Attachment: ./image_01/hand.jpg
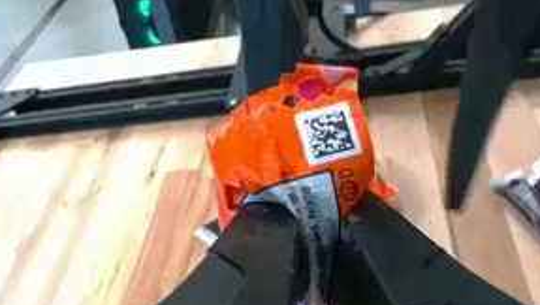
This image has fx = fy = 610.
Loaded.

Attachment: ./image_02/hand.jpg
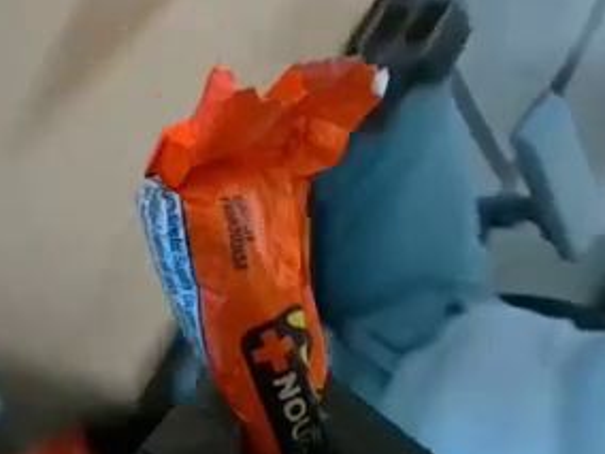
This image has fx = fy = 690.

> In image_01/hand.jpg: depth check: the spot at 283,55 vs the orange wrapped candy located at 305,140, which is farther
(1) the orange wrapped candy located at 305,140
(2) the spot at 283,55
2
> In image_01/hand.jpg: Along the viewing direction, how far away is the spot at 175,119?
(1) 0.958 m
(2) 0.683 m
2
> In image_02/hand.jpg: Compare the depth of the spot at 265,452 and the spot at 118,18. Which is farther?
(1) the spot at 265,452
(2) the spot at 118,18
2
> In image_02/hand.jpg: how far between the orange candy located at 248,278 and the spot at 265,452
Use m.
0.021 m
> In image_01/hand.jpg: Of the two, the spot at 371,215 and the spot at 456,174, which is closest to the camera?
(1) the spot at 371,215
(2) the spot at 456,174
1
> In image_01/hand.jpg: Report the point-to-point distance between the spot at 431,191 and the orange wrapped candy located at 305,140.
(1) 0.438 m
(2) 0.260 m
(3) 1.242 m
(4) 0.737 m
1
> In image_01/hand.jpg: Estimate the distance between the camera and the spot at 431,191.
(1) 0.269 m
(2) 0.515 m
2
